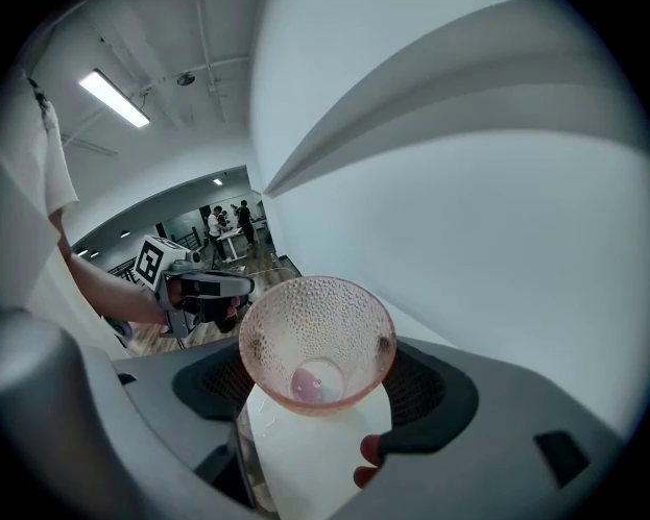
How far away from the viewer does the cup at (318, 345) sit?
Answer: Approx. 9.7 cm.
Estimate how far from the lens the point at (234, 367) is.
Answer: Approx. 6.0 cm.
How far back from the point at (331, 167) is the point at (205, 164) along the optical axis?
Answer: Approx. 147.2 cm.
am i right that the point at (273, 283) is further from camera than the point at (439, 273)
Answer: Yep.
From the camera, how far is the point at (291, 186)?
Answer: Approx. 154.0 cm.
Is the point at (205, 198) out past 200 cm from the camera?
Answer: Yep.
